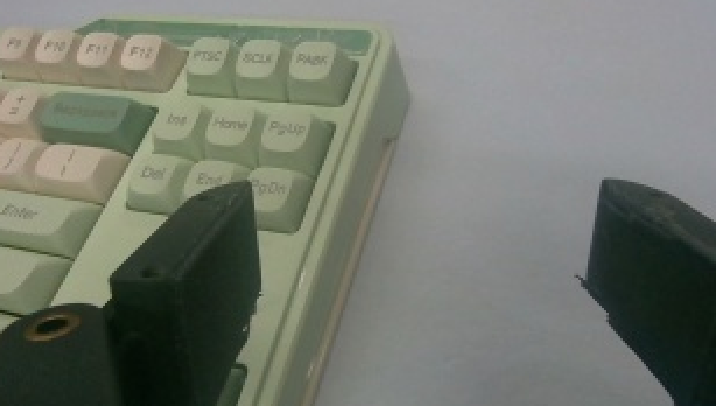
Does the keyboard at (80, 136) fall at a range of less than 74 mm from the camera? Yes or no?

No

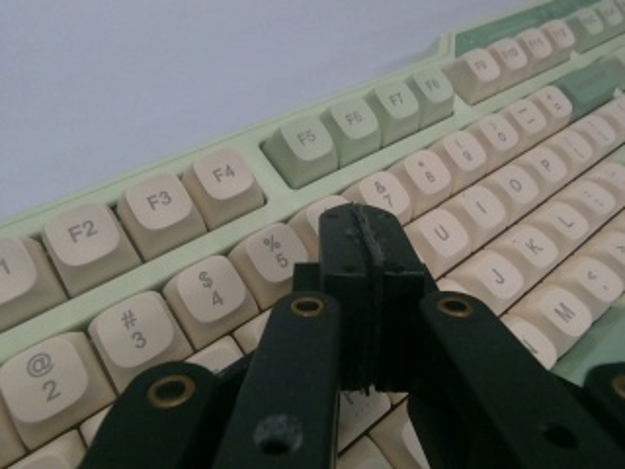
Does the spot at (622, 219) fall at a range of less than 200 mm from the camera? Yes or no?

Yes

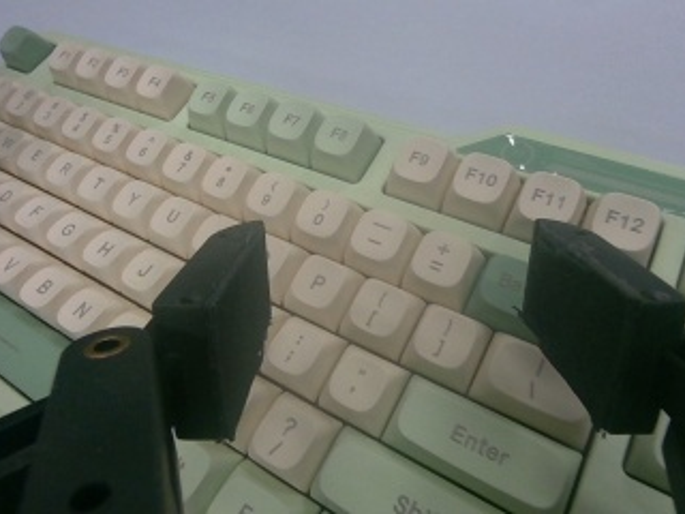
Does the green Enter key at (480, 437) fall at a range of less than 150 mm from the camera? Yes or no?

Yes

